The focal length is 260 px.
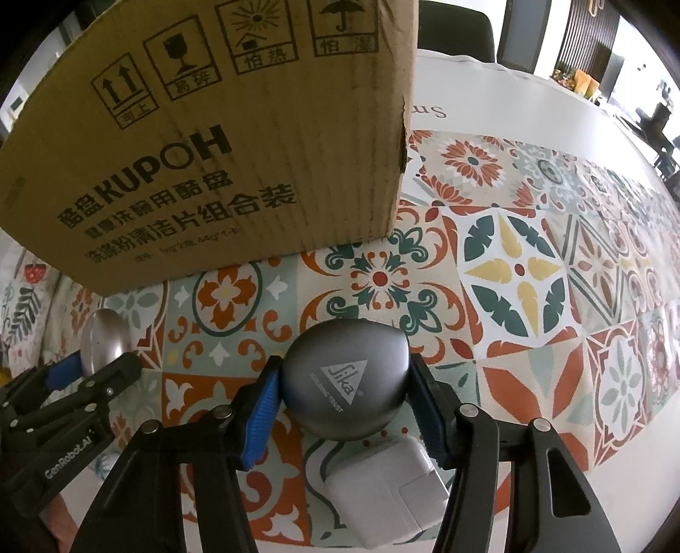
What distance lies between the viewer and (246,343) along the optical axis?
0.440 feet

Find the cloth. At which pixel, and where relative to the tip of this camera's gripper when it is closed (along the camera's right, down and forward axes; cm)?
(518, 272), offset (10.8, -4.9, 0.8)

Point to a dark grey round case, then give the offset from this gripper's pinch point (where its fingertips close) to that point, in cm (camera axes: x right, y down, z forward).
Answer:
(347, 378), offset (0.0, -0.5, -3.6)

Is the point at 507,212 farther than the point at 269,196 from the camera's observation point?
Yes

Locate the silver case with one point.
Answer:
[101, 340]

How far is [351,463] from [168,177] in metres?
0.135

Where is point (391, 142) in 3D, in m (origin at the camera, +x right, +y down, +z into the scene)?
(0.017, -0.054, 0.082)

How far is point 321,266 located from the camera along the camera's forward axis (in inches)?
5.82

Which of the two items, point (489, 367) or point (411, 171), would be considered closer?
point (489, 367)

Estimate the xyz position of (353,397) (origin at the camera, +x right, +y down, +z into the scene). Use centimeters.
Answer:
(0.4, 3.9, 9.2)

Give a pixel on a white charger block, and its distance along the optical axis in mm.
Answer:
(386, 488), 80 mm

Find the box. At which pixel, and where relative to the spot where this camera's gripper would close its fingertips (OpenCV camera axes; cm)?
(221,141), offset (-4.1, -8.6, -6.0)

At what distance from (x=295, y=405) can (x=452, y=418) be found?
60 millimetres

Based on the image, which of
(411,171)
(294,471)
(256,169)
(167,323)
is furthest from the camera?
(411,171)

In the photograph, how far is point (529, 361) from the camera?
11.7 centimetres

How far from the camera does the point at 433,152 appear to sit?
179 mm

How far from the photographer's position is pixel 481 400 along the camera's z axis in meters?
0.114

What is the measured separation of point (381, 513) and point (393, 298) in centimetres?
10.5

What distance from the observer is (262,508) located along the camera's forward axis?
10.0cm

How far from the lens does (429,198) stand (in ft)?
0.529

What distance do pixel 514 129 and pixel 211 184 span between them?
28.9cm

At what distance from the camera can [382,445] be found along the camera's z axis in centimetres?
10.1
